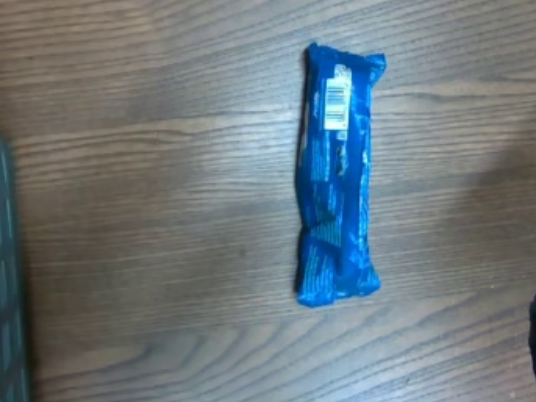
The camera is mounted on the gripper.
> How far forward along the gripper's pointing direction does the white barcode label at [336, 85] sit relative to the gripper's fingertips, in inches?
10.8in.
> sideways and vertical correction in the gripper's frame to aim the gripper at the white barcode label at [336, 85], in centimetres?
5.8cm to the right, 6.3cm down.
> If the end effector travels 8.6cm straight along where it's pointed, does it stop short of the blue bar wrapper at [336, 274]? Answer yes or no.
Yes.
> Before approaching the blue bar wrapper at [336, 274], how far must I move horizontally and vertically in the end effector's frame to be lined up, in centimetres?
5.8cm to the right, 18.5cm down.
